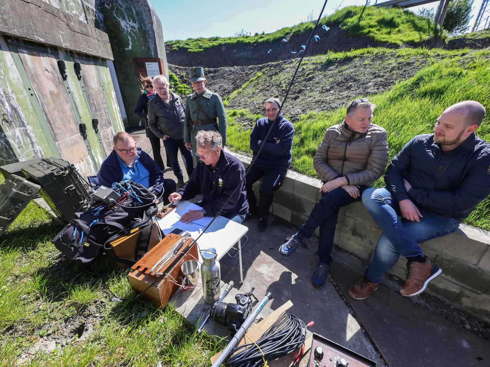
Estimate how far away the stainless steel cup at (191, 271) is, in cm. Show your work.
Edge pixels: (190, 259), (190, 286)
Actual size ≈ 24.5 cm
Size in the image = 286 - 259 = 27 px
Focal length ≈ 220 px
Depth = focal length * actual size / size in the image = 220 * 24.5 / 27 = 199.6 cm
